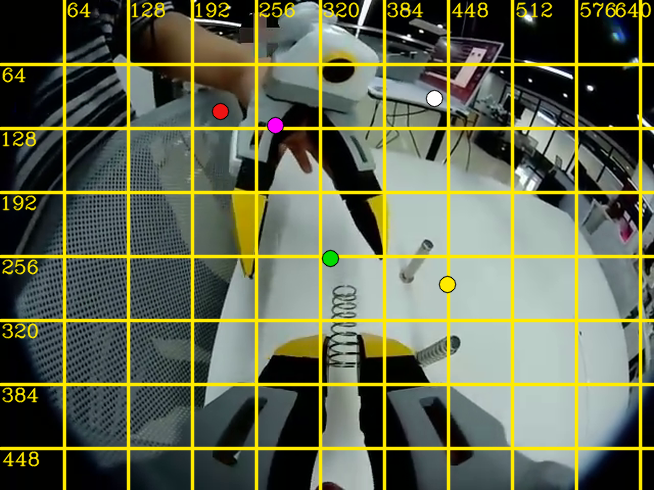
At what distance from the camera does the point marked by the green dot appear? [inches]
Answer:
9.6 inches
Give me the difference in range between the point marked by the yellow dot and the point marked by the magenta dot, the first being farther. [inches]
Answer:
4.2 inches
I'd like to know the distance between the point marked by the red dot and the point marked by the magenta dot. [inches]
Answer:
7.3 inches
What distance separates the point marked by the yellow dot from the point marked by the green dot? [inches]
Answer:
5.7 inches
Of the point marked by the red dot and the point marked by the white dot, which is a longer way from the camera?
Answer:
The point marked by the white dot
